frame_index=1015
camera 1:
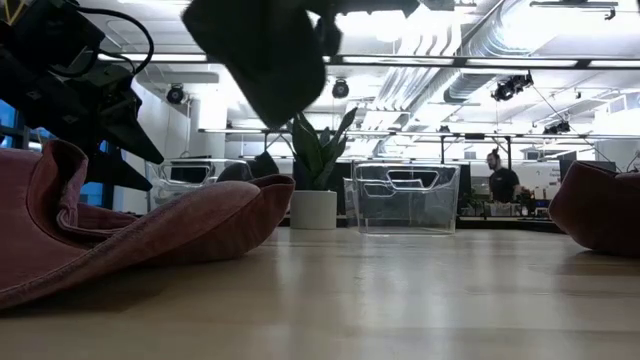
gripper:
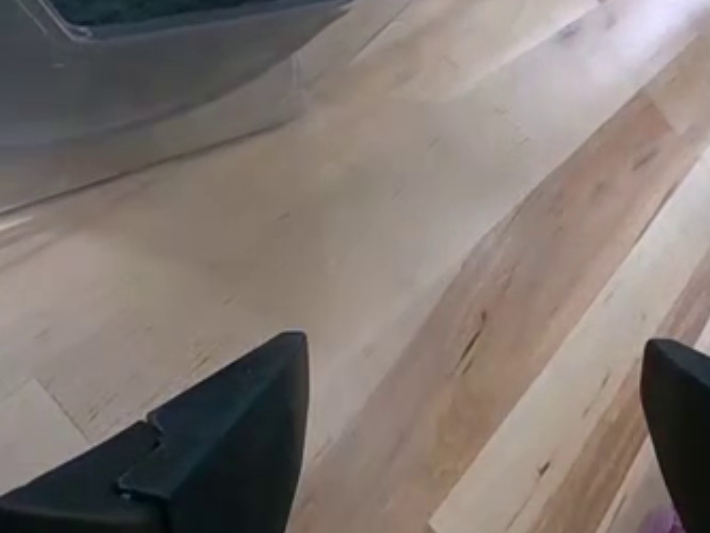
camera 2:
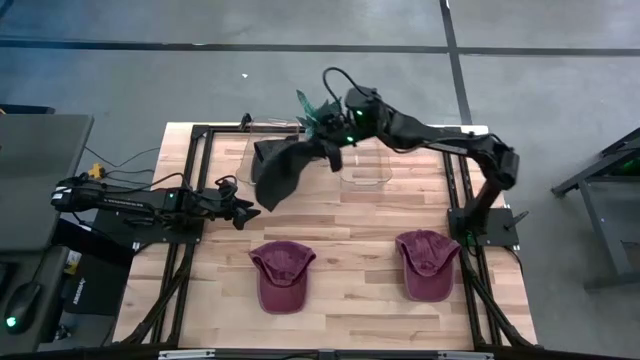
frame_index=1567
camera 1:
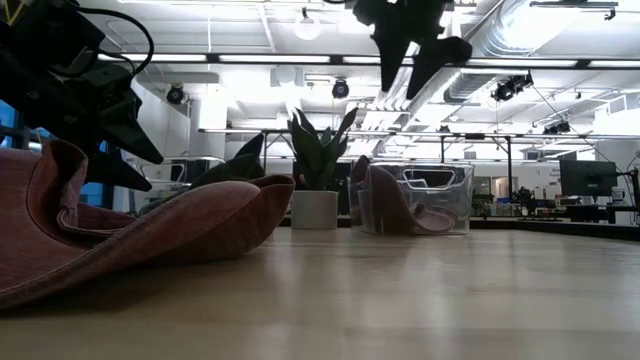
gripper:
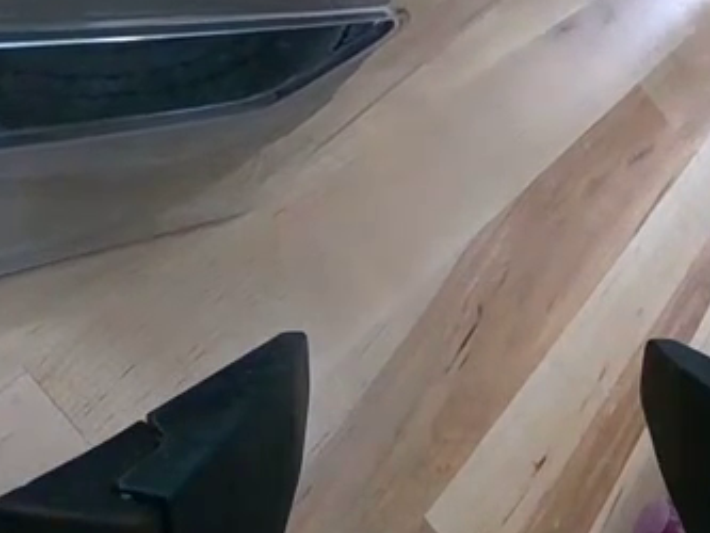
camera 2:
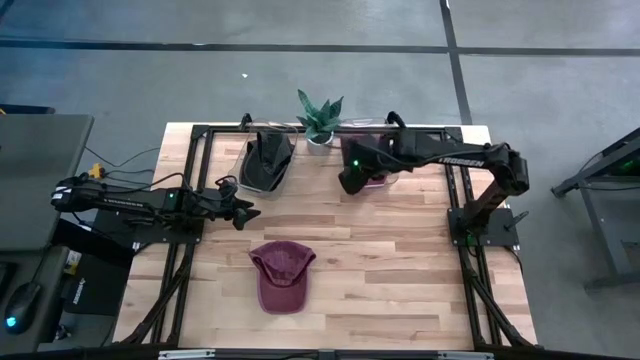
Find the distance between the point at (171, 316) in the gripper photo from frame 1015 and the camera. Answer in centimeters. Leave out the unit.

16.4

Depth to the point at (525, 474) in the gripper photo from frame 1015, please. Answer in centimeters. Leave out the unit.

19.3

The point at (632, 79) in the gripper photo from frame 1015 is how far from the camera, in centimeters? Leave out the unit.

30.2

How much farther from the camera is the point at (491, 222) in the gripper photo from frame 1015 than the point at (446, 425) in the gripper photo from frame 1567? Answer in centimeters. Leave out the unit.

3.8

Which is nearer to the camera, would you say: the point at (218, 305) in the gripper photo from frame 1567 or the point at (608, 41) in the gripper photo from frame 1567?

point at (218, 305) in the gripper photo from frame 1567

